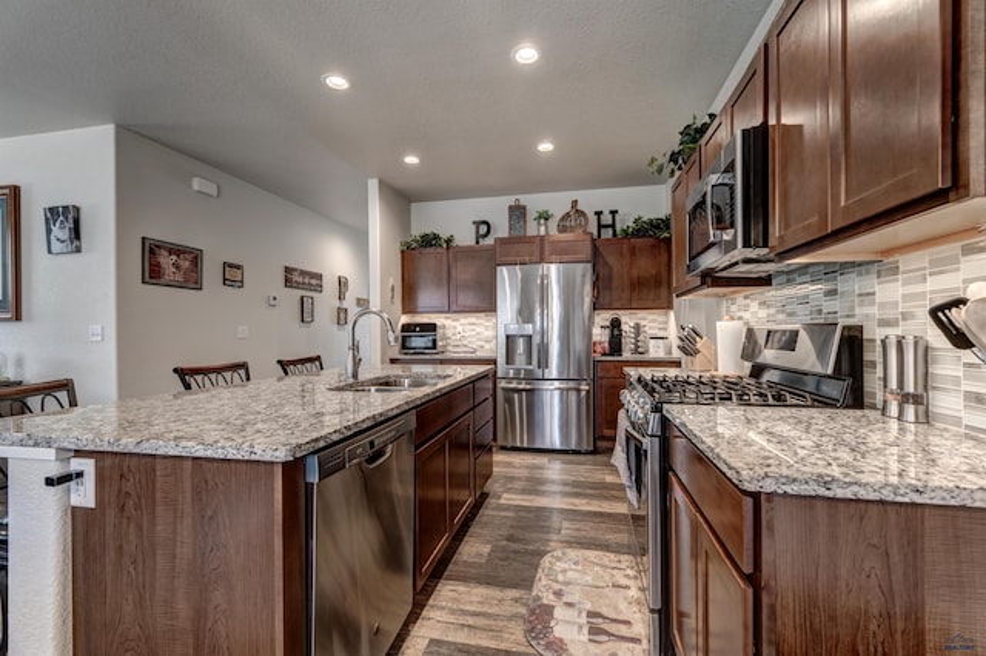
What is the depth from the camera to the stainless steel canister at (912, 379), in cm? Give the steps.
Edges: (917, 335), (914, 422)
Physical size across the view ~ 23.8 cm
Size in the image = sqrt((917 - 914)**2 + (422 - 335)**2) = 87 px
Focal length ~ 450 px
Distance = focal length * physical size / size in the image = 450 * 23.8 / 87 = 123.1 cm
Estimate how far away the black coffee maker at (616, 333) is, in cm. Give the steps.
Edges: (615, 316), (615, 355)
Physical size across the view ~ 40.5 cm
Size in the image = 355 - 316 = 39 px
Distance = focal length * physical size / size in the image = 450 * 40.5 / 39 = 467.3 cm
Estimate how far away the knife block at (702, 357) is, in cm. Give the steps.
Edges: (703, 337), (703, 371)
Physical size across the view ~ 23.5 cm
Size in the image = 371 - 337 = 34 px
Distance = focal length * physical size / size in the image = 450 * 23.5 / 34 = 311.0 cm
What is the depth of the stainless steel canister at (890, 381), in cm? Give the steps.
Edges: (891, 334), (893, 418)
Physical size across the view ~ 24.0 cm
Size in the image = sqrt((893 - 891)**2 + (418 - 334)**2) = 84 px
Distance = focal length * physical size / size in the image = 450 * 24.0 / 84 = 128.6 cm
